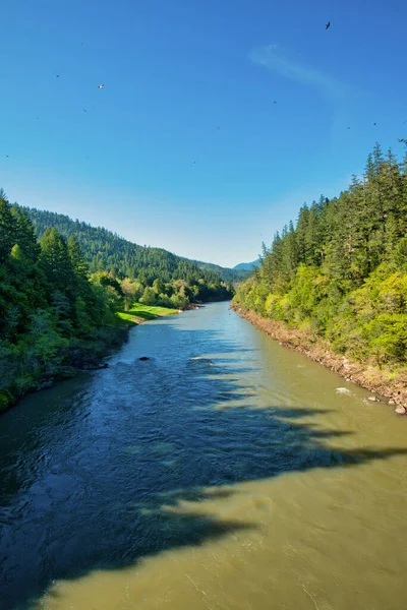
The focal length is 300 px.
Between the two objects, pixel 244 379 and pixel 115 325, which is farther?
pixel 115 325

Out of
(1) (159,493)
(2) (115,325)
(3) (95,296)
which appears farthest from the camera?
(2) (115,325)

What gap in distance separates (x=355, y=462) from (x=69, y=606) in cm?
1337

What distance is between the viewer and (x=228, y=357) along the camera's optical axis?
128ft

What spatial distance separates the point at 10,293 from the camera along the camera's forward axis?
32312 millimetres

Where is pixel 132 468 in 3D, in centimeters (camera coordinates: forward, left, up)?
(1505, 352, -813)

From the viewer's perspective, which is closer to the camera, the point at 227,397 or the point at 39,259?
the point at 227,397

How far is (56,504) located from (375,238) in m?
39.5

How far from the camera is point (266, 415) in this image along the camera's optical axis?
21016mm

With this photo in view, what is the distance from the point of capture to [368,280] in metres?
33.7

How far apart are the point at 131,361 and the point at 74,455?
21.3 meters

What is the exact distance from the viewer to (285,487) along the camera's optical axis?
13461mm

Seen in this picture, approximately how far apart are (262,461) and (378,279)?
2484 cm

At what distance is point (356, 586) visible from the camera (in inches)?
356

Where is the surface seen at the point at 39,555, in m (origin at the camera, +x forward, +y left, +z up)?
(10.27, 5.58, -8.52)

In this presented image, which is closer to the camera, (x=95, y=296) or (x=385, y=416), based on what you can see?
(x=385, y=416)

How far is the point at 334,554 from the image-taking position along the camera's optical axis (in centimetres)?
1012

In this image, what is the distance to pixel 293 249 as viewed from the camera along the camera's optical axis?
6431 cm

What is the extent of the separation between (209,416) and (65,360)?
19955mm

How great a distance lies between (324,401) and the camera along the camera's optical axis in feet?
77.1

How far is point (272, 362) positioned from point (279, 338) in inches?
619

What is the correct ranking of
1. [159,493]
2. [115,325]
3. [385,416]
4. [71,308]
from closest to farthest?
[159,493] < [385,416] < [71,308] < [115,325]

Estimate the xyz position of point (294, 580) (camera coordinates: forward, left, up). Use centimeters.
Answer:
(923, -278, -841)
